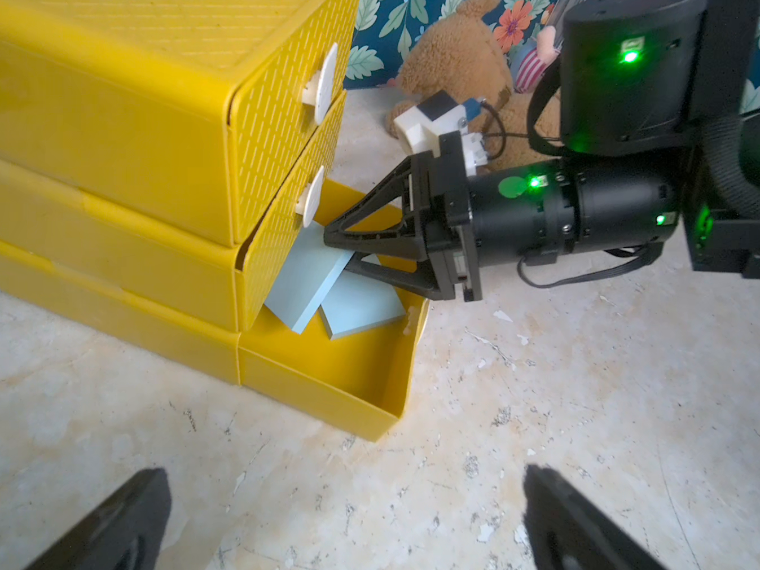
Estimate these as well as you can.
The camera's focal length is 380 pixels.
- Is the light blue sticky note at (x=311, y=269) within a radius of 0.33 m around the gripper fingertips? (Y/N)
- Y.
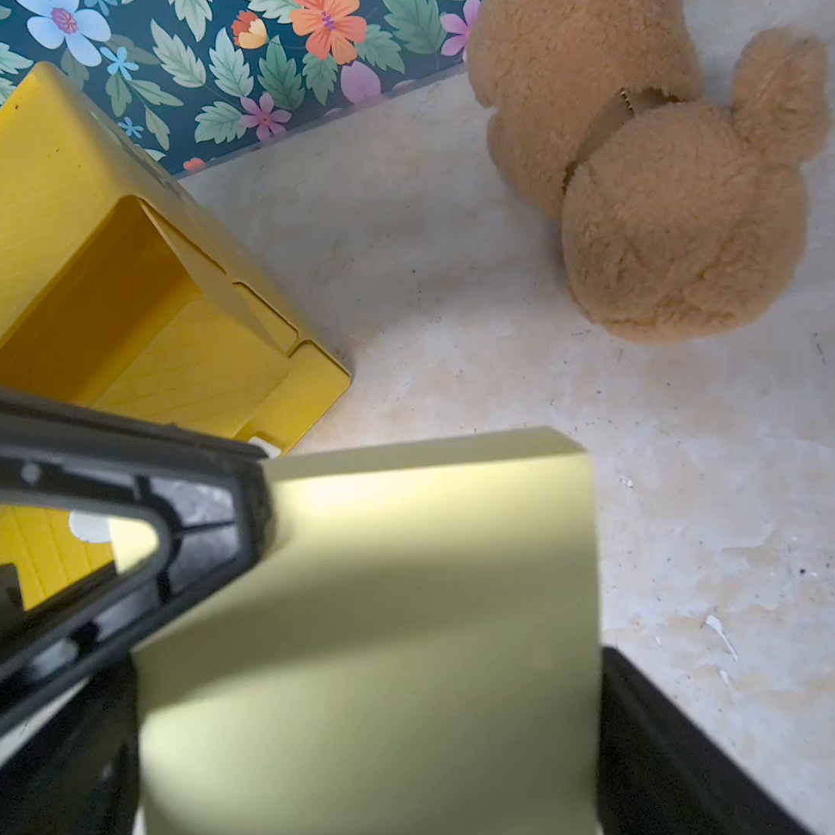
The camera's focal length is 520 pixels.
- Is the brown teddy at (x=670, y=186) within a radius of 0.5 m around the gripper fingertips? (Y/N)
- Y.
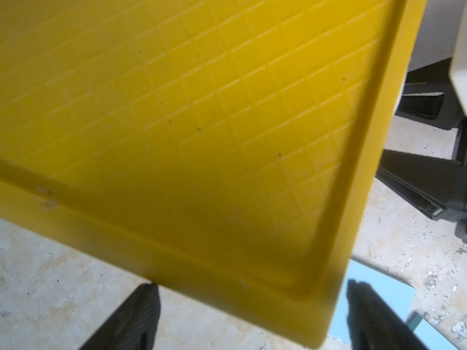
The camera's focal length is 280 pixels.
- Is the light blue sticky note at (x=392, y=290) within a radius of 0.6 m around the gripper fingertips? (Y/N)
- Y.
